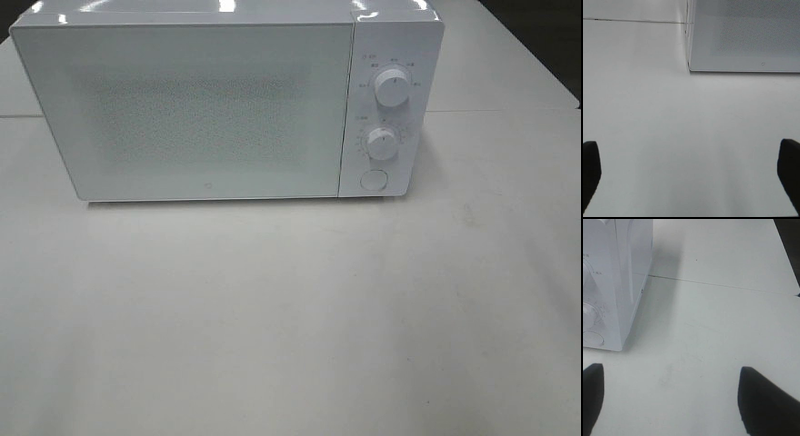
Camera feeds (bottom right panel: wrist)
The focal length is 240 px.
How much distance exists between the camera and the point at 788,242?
7.244 ft

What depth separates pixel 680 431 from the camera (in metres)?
0.35

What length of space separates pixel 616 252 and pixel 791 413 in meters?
0.28

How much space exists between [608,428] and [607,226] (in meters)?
0.27

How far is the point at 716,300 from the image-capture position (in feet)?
1.82

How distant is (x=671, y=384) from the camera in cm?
39.9

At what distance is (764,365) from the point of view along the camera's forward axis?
452 mm

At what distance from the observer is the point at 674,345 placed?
17.80 inches

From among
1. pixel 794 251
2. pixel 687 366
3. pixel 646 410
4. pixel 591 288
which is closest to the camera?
pixel 591 288

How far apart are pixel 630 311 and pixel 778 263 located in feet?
1.54

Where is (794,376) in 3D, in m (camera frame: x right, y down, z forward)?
(0.183, 0.086, 0.447)

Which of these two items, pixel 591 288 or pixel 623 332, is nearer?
pixel 591 288

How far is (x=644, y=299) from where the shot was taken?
0.52m

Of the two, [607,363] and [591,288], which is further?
[607,363]

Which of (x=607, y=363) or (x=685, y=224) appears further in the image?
(x=685, y=224)

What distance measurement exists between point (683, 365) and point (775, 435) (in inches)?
13.37

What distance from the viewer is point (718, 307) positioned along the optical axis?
53.8 centimetres

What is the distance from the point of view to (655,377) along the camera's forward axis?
1.322 feet

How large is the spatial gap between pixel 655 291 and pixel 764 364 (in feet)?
0.91

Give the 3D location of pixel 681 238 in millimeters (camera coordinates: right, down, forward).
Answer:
(-30, -268, 714)

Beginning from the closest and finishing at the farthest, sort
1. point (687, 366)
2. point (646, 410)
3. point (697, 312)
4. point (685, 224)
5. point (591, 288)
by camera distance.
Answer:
point (591, 288) → point (646, 410) → point (687, 366) → point (697, 312) → point (685, 224)

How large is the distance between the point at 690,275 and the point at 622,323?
0.28 metres

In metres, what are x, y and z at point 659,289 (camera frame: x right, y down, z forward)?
(-0.074, -0.089, 0.552)
